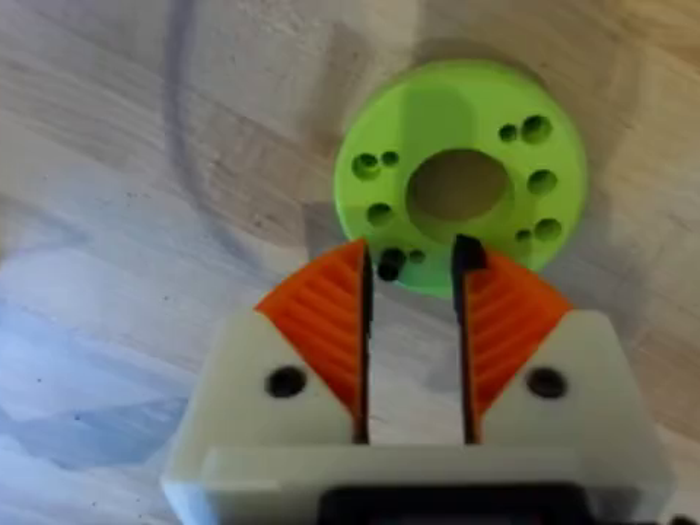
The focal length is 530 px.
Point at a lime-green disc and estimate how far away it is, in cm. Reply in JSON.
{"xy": [464, 104], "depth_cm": 19.4}
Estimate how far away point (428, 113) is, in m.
0.195
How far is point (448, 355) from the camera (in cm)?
25.6
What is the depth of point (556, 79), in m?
0.190
